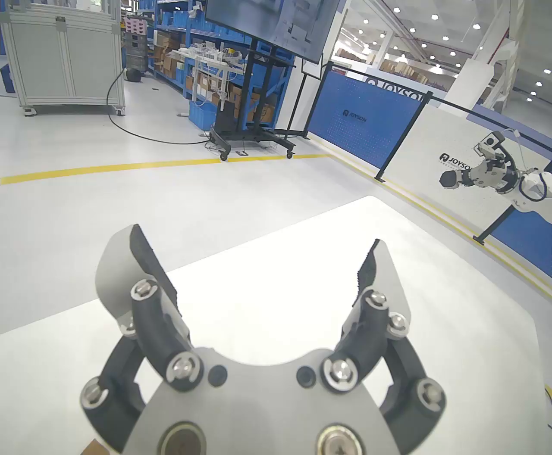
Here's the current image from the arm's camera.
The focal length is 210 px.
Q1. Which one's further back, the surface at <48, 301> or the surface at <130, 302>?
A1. the surface at <48, 301>

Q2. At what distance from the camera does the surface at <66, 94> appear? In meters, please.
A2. 1.92 meters

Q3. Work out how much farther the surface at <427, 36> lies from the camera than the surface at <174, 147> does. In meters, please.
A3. 1.94 meters

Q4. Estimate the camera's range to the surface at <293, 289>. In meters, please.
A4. 0.33 meters

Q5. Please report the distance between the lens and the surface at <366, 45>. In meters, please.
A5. 4.31 meters

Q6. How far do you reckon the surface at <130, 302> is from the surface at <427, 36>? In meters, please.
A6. 6.80 meters

